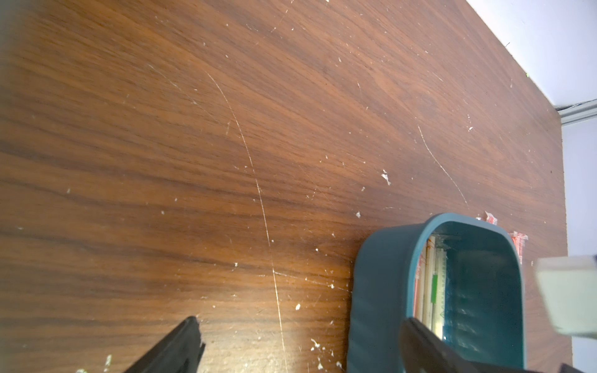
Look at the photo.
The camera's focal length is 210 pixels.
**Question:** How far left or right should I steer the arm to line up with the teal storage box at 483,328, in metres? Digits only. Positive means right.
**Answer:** 0.178

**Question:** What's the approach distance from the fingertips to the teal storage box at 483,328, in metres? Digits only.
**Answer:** 0.065

